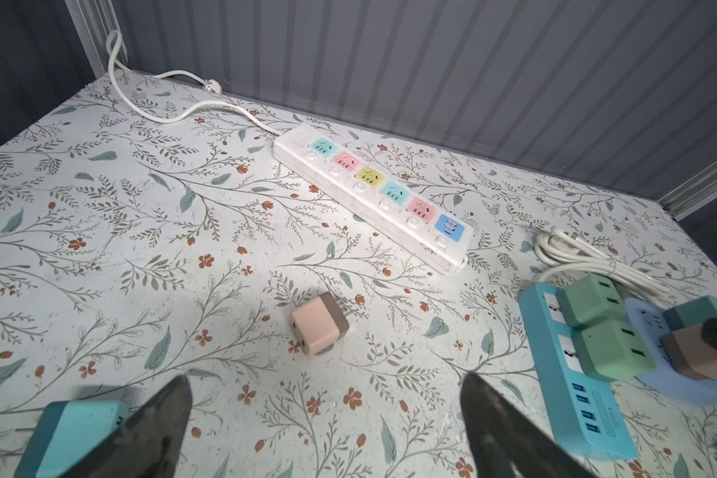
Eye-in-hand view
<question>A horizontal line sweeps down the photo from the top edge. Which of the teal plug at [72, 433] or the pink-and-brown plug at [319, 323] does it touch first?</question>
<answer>the pink-and-brown plug</answer>
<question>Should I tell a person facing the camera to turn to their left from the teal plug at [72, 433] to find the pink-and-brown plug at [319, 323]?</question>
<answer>yes</answer>
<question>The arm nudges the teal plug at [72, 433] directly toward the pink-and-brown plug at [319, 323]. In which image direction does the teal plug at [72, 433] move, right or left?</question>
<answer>right</answer>
